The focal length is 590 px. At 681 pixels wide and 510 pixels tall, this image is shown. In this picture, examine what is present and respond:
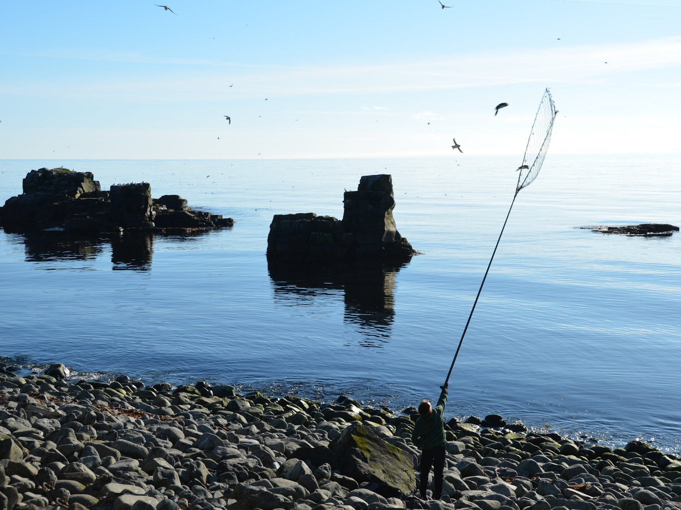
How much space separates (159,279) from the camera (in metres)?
49.9

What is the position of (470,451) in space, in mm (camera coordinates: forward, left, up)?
(15409, -3388, -5139)

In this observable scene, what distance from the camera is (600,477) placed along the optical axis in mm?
14232

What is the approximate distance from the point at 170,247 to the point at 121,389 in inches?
2024

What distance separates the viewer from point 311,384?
24.1m

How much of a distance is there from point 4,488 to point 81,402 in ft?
28.6

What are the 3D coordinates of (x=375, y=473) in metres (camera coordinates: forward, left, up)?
(11.26, -0.67, -4.18)

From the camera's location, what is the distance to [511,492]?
11.8m

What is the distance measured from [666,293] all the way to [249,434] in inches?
1568

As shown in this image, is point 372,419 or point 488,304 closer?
point 372,419

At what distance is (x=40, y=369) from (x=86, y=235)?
186 ft

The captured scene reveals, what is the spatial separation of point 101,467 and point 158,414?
677cm

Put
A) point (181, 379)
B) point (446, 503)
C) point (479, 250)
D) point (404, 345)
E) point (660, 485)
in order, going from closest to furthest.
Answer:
point (446, 503)
point (660, 485)
point (181, 379)
point (404, 345)
point (479, 250)

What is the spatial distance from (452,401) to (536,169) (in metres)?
11.9

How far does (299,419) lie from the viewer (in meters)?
17.0

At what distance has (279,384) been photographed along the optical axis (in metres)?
24.0

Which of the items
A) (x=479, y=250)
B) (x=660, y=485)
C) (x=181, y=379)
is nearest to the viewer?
(x=660, y=485)

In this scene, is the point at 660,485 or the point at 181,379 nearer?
the point at 660,485

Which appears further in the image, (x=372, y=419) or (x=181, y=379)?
(x=181, y=379)

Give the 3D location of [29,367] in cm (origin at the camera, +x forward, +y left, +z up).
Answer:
(2497, 1318, -479)

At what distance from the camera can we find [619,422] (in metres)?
20.8

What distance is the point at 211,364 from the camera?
1041 inches

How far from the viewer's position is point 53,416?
13.5m
